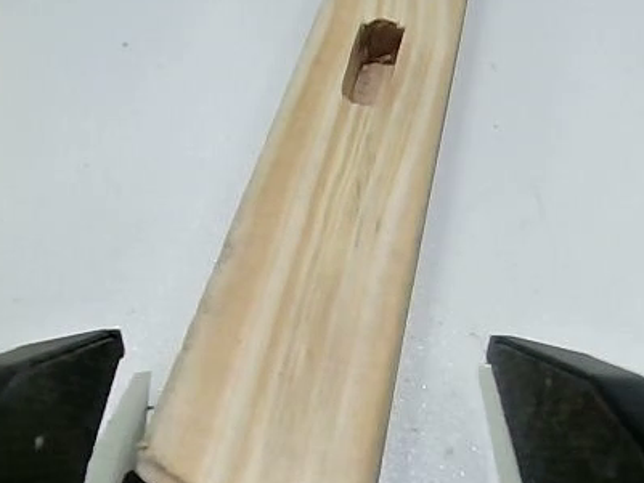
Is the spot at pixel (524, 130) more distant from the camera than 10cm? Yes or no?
yes
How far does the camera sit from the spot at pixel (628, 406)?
6.2cm.
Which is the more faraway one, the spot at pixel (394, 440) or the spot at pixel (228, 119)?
The spot at pixel (228, 119) is the farther one.
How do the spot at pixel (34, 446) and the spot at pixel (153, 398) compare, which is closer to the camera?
The spot at pixel (34, 446) is closest.
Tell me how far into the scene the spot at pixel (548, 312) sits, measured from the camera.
Somewhere near 10.7cm.
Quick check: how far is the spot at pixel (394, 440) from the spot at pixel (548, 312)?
About 4.5cm, straight-line.
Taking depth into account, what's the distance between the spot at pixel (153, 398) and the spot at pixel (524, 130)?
About 11.6cm, straight-line.
